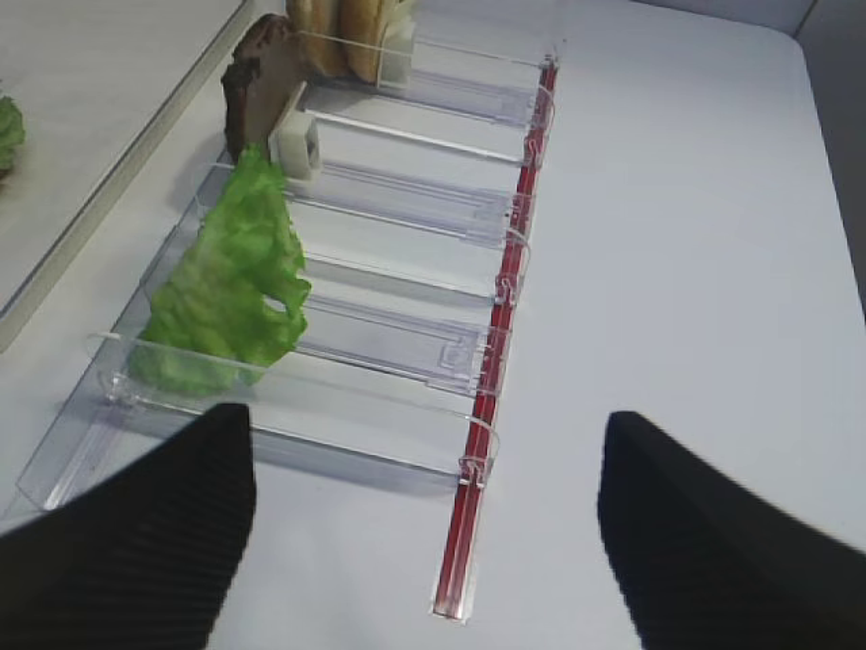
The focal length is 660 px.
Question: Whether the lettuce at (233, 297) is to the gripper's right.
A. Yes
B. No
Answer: B

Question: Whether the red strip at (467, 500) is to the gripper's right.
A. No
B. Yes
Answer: B

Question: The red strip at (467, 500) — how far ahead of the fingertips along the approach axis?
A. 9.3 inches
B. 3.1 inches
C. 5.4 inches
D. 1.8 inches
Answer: C

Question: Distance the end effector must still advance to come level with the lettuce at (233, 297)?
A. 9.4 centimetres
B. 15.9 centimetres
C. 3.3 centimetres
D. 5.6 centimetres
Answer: B

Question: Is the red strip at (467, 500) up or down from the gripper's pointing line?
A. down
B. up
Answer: A

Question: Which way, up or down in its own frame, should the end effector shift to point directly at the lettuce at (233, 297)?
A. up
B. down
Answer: B

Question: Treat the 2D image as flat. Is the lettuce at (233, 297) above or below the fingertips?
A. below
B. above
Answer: B

